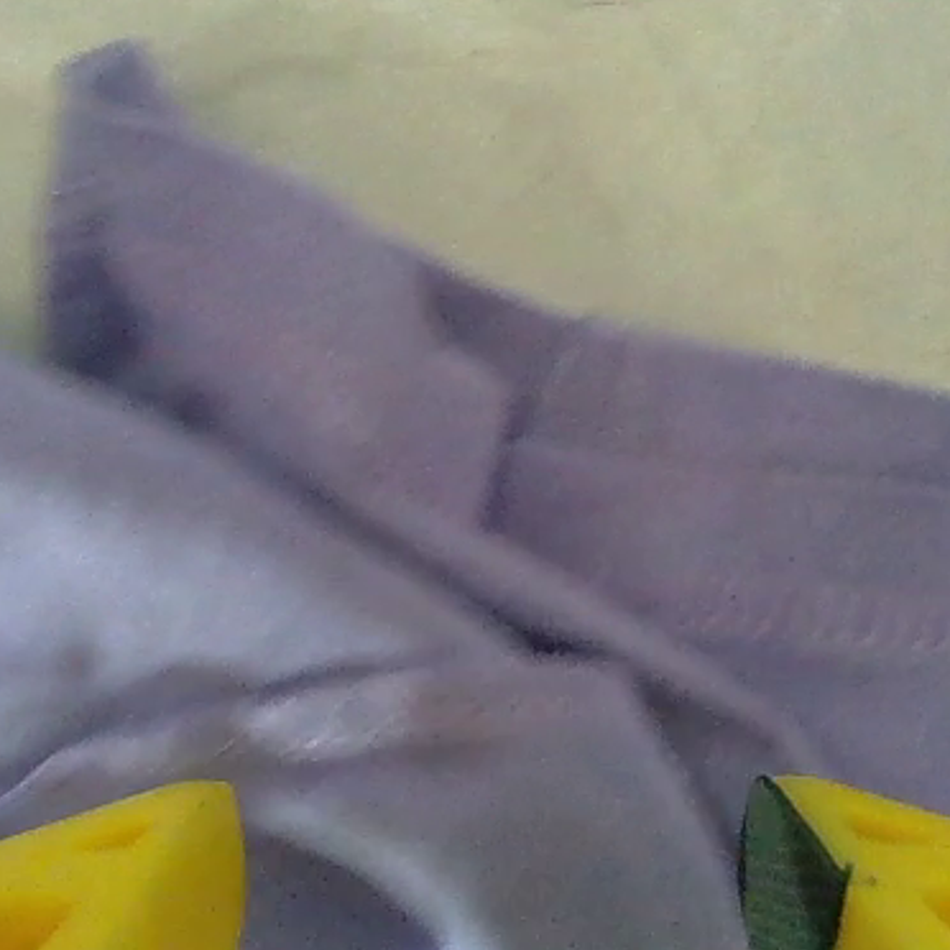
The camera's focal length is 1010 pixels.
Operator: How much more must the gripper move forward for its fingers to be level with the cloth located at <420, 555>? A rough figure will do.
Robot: 0.03 m
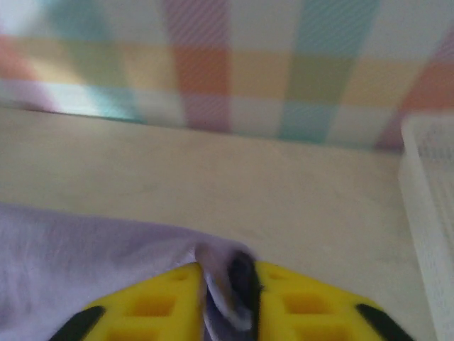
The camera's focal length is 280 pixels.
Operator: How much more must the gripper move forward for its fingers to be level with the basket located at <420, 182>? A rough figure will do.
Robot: 0.23 m
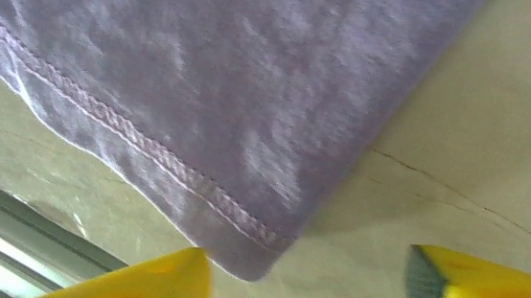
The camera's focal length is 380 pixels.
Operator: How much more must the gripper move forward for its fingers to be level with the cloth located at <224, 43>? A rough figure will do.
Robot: 0.03 m
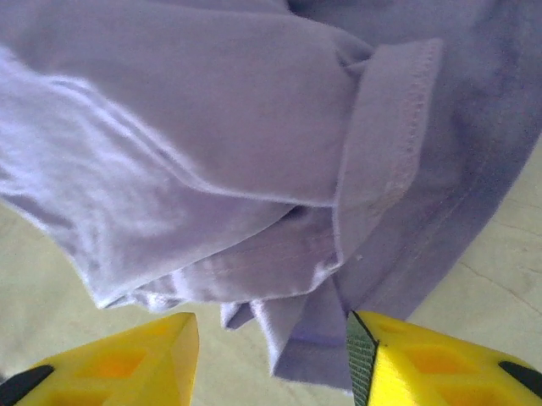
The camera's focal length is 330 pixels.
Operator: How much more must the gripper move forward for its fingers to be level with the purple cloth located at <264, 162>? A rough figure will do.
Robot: 0.04 m
